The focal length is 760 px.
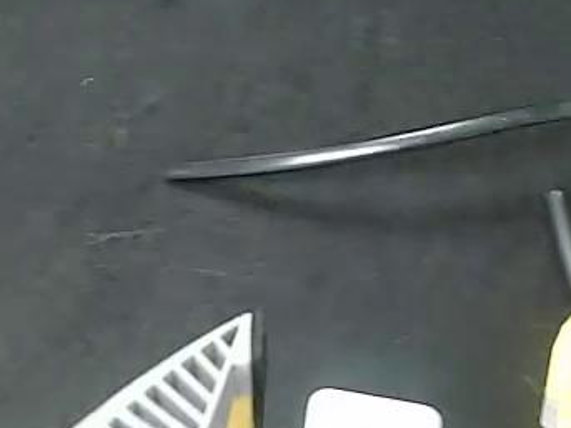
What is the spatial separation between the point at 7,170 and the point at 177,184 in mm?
46

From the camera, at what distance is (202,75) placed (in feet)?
0.702

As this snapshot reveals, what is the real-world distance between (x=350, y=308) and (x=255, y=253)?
29 millimetres

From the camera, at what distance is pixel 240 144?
8.21 inches

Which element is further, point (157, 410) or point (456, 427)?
point (456, 427)

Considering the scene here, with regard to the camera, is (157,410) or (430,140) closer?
(157,410)

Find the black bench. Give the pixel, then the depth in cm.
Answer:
[39,27], 21.9 cm

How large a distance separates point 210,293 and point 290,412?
3.7 cm

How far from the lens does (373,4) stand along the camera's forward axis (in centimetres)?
21.8

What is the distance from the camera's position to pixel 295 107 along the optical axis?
0.691 ft

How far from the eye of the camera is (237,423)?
0.114 m

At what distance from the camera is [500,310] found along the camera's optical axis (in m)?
0.195

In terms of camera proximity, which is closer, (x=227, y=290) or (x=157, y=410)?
(x=157, y=410)

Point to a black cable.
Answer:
(455, 132)

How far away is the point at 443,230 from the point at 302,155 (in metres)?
0.043

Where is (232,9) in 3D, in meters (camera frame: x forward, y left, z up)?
(0.219, 0.015, 0.059)

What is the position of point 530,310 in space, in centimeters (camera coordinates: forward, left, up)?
(19.4, -6.3, -2.5)

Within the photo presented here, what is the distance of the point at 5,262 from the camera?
0.202m

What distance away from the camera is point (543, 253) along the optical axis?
198mm
